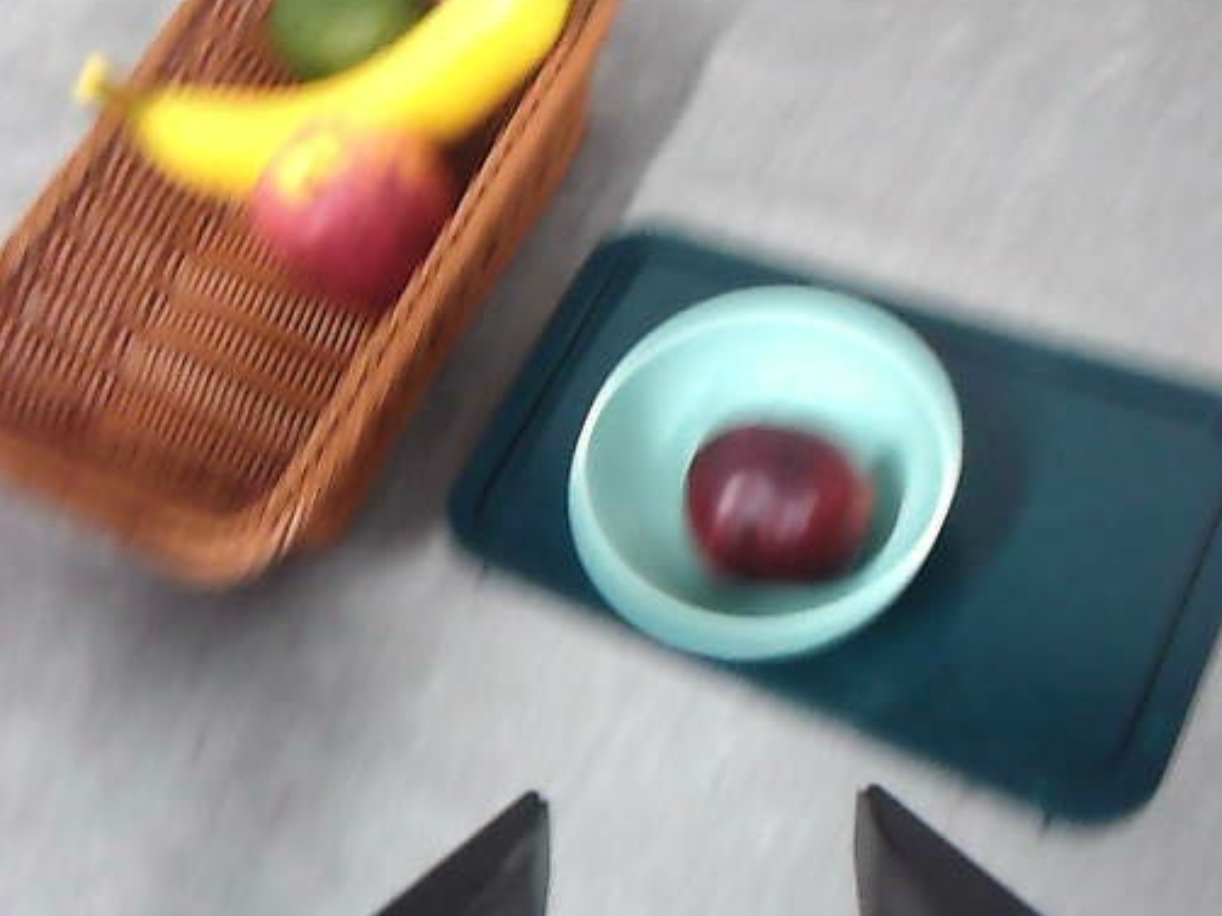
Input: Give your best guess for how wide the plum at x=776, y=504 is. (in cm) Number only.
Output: 5.9
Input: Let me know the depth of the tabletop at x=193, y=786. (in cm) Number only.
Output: 40.2
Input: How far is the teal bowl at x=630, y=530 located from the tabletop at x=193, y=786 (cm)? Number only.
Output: 19.1
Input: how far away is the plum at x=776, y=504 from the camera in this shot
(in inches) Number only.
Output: 13.1
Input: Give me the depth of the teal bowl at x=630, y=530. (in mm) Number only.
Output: 361
